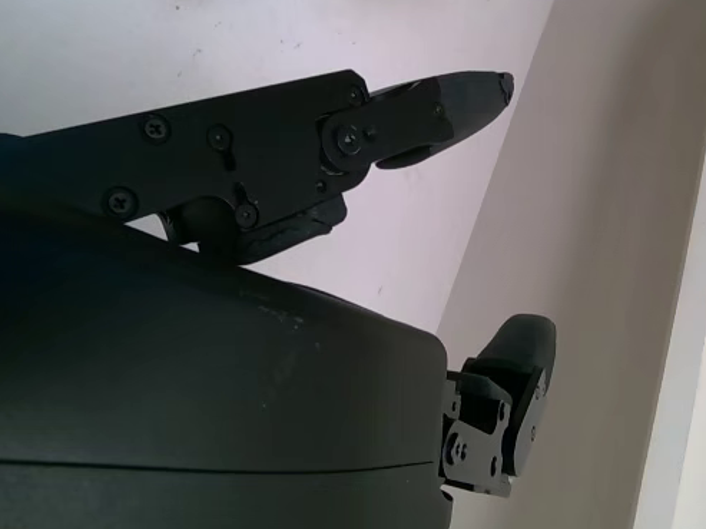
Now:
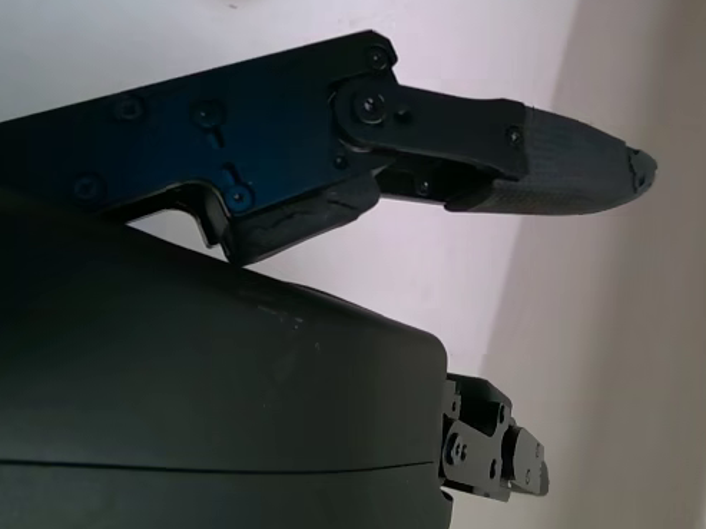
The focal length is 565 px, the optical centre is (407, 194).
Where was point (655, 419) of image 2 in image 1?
[576, 481]
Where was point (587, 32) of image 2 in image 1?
[540, 99]
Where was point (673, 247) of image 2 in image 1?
[605, 309]
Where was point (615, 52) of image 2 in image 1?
[564, 120]
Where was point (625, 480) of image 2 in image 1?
out of view
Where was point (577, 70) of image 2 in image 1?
[528, 134]
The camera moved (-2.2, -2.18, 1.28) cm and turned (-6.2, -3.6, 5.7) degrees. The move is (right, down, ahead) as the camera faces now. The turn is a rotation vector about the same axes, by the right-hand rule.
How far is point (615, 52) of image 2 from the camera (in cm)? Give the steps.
Match in image 1: (564, 120)
Lens distortion: small
Without the rotation = (564, 120) rotated by (6.2, 3.6, -5.7) degrees = (595, 37)
Shift in x = 595 − 615 = -20 px
Pixels from centre = 595 − 407 = 188 px
Depth = (focal length × move right − pixels from centre × move ahead) / shift = (565 × (-2.2) − 188 × 1.28) / (-20) = (-1243 − 240.64) / (-20) = -1483.64 / (-20) = 74.2 cm
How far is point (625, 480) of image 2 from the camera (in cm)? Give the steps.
Match in image 1: out of view, so can't triangulate
Depth ≈ 60.6 cm
